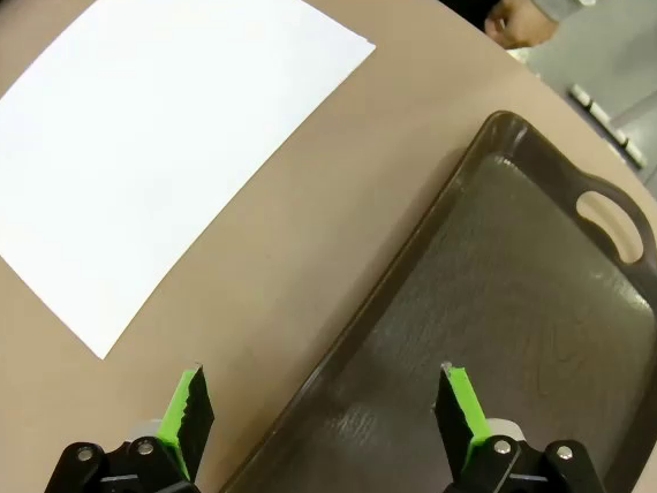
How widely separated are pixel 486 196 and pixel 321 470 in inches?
8.45

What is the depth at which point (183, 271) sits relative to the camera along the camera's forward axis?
0.793ft

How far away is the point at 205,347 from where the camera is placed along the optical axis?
0.235 m

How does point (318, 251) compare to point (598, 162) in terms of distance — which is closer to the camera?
point (318, 251)

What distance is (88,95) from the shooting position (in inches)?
9.96

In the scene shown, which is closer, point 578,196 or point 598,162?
point 578,196

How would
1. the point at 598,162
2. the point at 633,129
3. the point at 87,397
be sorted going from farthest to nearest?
1. the point at 633,129
2. the point at 598,162
3. the point at 87,397

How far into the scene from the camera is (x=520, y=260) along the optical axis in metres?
0.275

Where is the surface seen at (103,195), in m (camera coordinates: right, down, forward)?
(-0.146, -0.034, 0.242)

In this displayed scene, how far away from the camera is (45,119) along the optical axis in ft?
0.802

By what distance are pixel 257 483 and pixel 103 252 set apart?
0.171m

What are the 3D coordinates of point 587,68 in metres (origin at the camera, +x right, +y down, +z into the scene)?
(1.199, -0.830, 1.537)

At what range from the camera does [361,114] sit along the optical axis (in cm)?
28.2

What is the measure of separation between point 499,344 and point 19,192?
13.76 inches

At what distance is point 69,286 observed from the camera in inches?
8.96

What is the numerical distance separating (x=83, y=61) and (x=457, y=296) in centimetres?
32.3

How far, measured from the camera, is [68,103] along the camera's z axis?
0.250 metres

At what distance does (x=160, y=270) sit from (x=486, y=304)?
0.212 metres

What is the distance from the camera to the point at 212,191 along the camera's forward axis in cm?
25.4

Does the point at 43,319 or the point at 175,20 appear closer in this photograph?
the point at 43,319

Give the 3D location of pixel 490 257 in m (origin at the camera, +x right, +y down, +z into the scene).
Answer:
(0.111, 0.007, 0.272)

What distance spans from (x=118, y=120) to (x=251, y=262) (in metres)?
0.138

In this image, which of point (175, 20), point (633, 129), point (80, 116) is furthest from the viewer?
point (633, 129)
